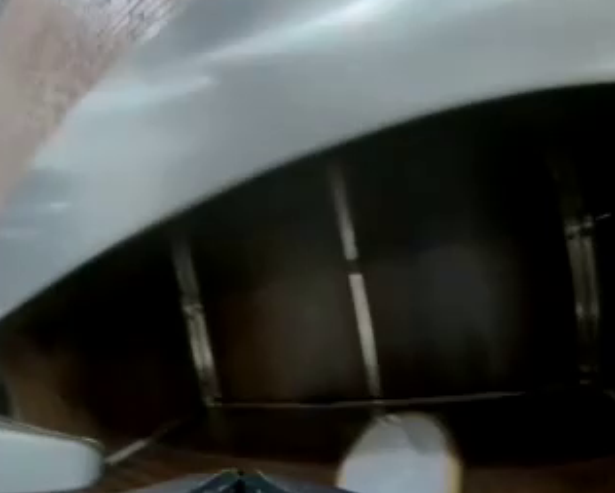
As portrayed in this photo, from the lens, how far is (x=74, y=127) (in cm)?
12.0

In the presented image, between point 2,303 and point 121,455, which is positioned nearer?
point 2,303

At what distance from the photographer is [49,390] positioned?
27.9cm

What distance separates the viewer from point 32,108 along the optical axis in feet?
3.967

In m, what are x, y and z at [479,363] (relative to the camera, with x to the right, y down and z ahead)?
(0.281, 0.168, 0.426)

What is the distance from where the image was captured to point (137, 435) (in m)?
0.381

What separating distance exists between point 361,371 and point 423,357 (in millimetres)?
107

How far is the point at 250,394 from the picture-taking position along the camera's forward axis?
547 mm

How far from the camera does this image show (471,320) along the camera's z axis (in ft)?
1.437

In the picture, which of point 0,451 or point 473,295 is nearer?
point 0,451

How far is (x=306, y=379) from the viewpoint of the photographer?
511 mm

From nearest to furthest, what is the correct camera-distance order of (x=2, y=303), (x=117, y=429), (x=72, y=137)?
1. (x=72, y=137)
2. (x=2, y=303)
3. (x=117, y=429)

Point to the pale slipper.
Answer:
(399, 462)

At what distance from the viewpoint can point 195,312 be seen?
60.3 centimetres

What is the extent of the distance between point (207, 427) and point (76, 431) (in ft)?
0.770

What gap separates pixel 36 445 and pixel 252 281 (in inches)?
19.23

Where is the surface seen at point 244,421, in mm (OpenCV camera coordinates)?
(-109, 318, 465)

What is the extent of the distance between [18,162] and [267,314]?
1.831 m
